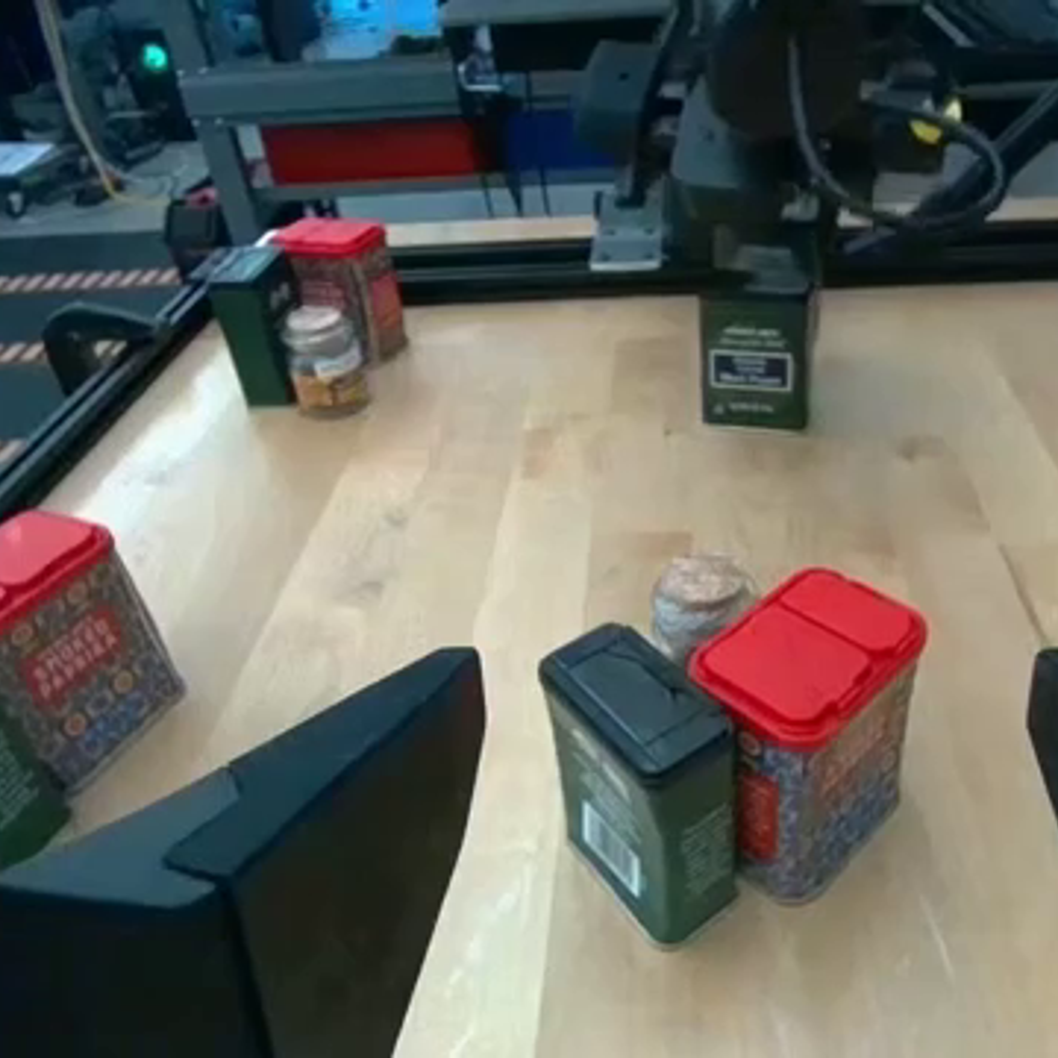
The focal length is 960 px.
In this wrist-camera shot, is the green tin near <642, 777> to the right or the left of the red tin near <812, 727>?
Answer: Left.
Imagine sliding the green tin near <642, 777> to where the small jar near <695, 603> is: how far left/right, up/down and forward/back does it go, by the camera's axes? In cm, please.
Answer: 1.6 cm right, then 3.9 cm up, then 8.6 cm forward.
